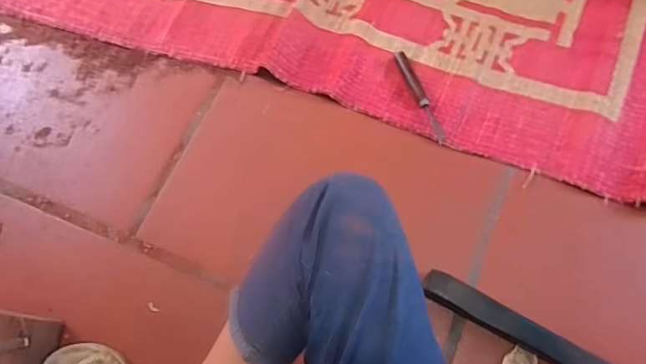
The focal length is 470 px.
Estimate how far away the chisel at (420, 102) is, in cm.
80.2
